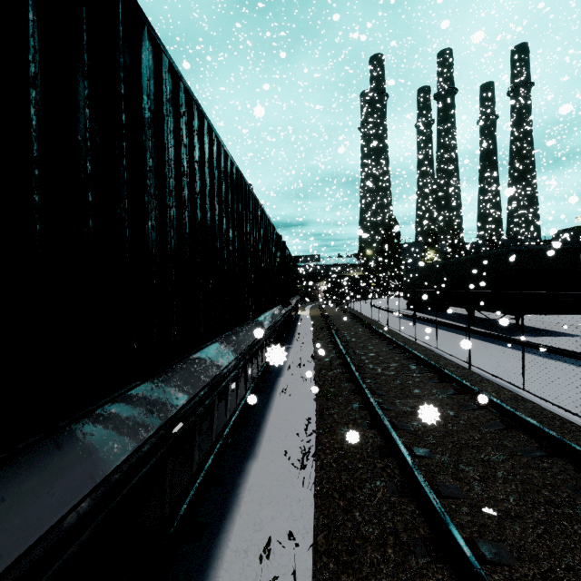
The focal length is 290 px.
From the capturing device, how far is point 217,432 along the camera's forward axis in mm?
2939

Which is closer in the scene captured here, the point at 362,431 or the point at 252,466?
the point at 252,466

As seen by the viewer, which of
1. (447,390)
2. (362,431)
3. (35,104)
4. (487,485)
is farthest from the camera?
(447,390)

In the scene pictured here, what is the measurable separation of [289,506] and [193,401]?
1.90 metres

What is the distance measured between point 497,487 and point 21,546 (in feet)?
13.4

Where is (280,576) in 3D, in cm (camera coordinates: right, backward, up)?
(-8, -232, -228)

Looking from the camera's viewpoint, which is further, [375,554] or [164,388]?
[375,554]

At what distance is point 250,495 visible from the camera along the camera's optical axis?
3.14 metres

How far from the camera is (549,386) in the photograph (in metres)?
6.62

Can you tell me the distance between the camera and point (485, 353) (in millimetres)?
10211

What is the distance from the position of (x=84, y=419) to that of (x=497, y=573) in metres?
3.12

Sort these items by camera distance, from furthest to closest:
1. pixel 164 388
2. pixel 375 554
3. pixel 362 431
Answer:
pixel 362 431, pixel 375 554, pixel 164 388

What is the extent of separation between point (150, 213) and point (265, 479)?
316 centimetres

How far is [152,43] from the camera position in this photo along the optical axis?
2086mm

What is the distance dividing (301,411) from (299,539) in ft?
8.97

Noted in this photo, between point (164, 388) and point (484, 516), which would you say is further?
point (484, 516)

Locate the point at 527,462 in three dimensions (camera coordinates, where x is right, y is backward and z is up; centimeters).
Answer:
(295, -361, -214)

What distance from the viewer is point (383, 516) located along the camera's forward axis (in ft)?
9.28

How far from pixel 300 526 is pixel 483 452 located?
2677mm

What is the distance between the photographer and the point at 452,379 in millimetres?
6438

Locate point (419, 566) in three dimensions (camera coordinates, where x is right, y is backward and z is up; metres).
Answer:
(1.02, -2.30, -2.18)

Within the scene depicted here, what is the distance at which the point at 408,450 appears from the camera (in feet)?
12.5

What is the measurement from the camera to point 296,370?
7840mm
